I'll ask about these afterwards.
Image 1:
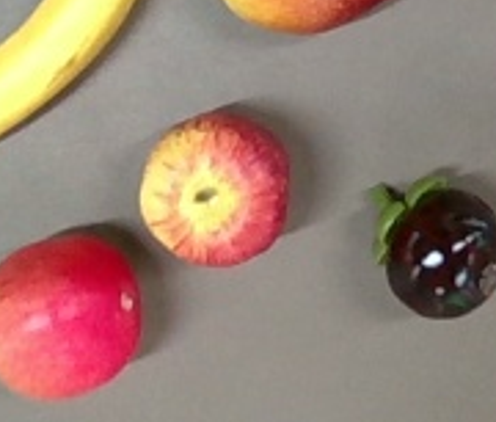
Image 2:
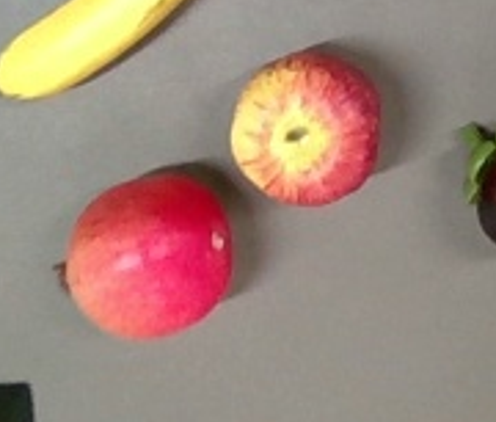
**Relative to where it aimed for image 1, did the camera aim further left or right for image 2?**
left

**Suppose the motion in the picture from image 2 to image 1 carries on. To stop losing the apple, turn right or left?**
left

